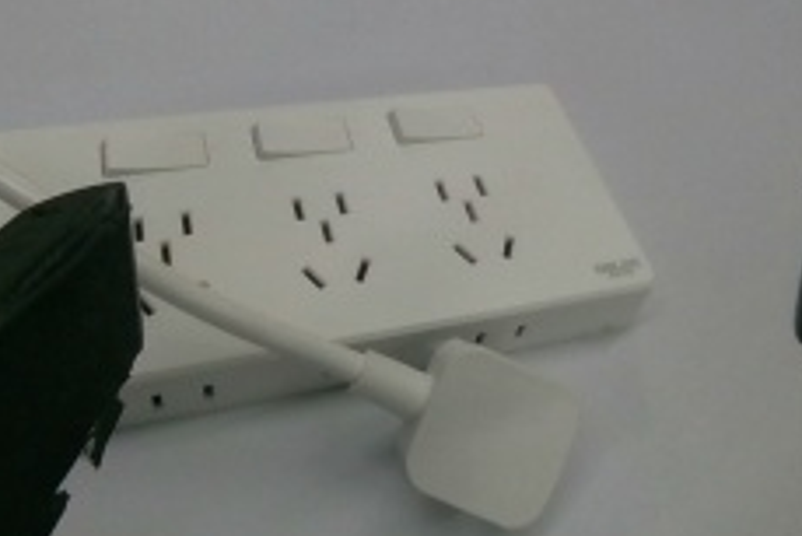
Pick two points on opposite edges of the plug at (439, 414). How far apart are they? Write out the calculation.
Physical size ≈ 5.2 cm
Edges: (357, 379), (563, 467)
Size in pixels = √((563 − 357)² + (467 − 379)²) = 224 px
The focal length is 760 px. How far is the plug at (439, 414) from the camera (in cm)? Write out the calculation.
Distance from the camera = focal length × physical size / size in pixels = 760 × 5.2 / 224 = 17.6 cm
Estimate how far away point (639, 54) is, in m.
0.332
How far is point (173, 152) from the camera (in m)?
0.223
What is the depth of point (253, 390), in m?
0.200
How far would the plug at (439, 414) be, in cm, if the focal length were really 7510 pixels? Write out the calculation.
Distance from the camera = focal length × physical size / size in pixels = 7510 × 5.2 / 224 = 174.3 cm
